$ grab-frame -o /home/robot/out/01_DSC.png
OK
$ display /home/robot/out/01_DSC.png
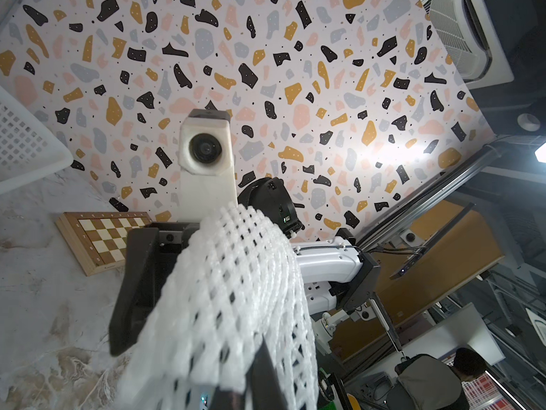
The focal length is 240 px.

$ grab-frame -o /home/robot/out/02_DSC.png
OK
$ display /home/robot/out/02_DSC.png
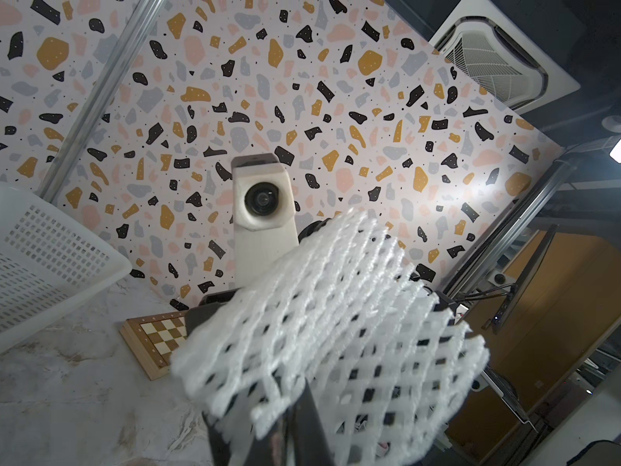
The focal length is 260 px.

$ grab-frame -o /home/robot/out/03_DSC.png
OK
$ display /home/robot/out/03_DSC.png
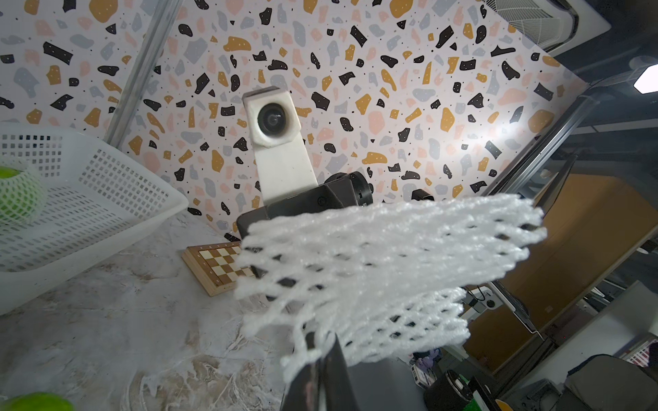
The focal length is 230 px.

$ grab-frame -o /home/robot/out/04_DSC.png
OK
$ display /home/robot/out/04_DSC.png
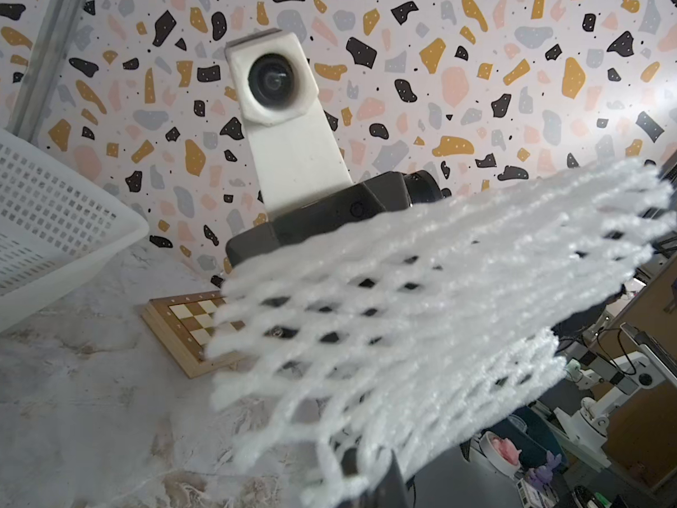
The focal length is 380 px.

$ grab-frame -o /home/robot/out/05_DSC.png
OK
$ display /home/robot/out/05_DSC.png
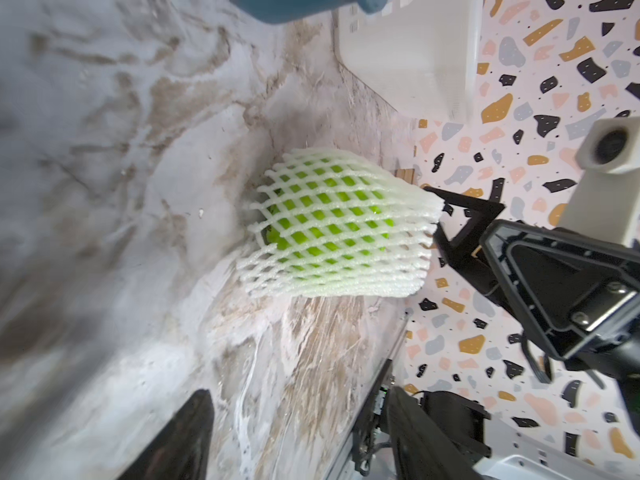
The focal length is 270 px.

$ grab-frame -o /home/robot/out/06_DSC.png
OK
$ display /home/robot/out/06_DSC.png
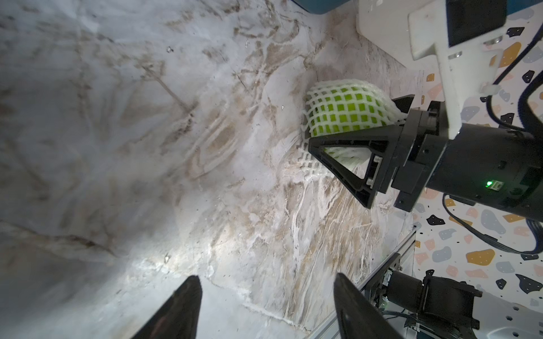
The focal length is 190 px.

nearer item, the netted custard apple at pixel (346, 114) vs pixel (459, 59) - Pixel (459, 59).
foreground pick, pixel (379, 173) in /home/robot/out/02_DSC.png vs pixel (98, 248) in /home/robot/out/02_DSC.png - Pixel (98, 248) in /home/robot/out/02_DSC.png.
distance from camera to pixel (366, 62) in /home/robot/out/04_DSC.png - 67.0 centimetres.
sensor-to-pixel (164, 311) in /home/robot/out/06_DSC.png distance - 7.2 centimetres.
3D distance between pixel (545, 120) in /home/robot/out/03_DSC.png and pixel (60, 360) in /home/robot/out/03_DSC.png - 109.4 centimetres.
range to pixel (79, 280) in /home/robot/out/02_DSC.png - 47.3 centimetres.
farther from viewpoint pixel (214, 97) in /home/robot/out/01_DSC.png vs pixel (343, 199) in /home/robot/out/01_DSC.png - Pixel (343, 199) in /home/robot/out/01_DSC.png.
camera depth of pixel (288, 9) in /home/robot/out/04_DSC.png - 66.5 centimetres.
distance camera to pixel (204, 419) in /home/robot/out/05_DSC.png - 8.4 centimetres.
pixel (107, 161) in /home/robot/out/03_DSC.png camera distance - 49.7 centimetres.
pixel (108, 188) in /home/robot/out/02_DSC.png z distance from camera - 67.2 centimetres.
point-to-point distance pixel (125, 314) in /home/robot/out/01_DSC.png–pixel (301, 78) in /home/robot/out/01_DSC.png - 67.1 centimetres.
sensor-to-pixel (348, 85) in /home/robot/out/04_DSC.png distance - 68.2 centimetres.
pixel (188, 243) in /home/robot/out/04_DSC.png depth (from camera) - 77.8 centimetres.
